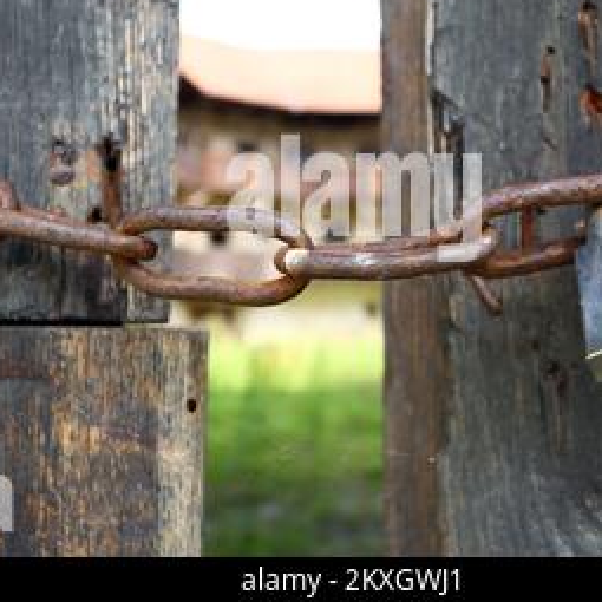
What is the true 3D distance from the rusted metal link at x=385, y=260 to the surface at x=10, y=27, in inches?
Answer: Estimated: 5.7 in.
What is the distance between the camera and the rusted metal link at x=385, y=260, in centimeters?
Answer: Looks like 54.9 cm.
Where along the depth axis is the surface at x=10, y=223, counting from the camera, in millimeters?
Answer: Close to 565 mm.
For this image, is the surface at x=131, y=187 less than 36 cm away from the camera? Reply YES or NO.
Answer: NO
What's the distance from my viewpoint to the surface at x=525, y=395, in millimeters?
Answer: 630 mm from the camera.
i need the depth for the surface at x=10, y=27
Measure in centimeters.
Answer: Approximately 61.1 cm.
